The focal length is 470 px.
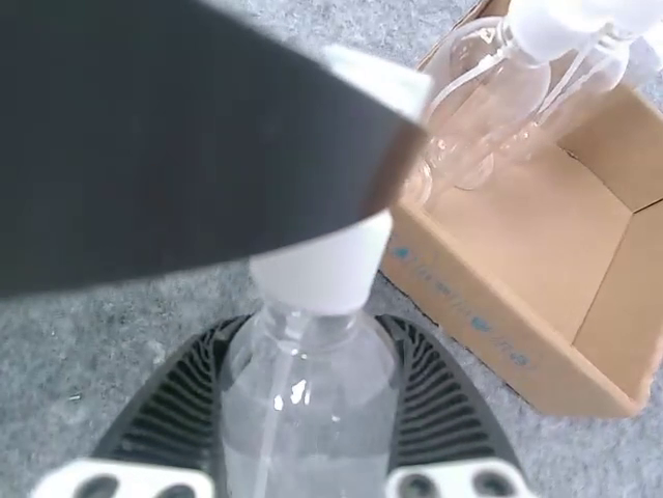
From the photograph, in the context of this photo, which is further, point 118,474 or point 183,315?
point 183,315

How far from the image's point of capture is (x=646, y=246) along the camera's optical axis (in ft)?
0.83

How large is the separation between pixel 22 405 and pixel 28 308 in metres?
0.04

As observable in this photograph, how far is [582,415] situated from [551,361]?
0.04 m

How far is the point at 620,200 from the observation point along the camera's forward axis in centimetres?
28.4

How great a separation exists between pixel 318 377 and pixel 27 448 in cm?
12.4

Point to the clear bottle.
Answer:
(309, 415)

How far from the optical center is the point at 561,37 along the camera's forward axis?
137mm

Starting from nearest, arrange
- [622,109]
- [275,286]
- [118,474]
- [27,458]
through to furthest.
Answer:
[118,474] → [275,286] → [27,458] → [622,109]

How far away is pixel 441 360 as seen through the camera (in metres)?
0.11

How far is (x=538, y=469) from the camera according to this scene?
225 millimetres

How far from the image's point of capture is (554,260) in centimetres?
26.8

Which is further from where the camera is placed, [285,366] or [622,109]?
[622,109]

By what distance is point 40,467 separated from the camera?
0.529ft

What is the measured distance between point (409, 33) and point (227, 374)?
10.25 inches

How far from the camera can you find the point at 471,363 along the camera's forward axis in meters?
0.23

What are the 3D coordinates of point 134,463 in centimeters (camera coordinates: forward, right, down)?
(7.9, -3.5, 3.6)

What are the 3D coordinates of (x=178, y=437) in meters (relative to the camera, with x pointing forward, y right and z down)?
(0.087, -0.030, 0.035)
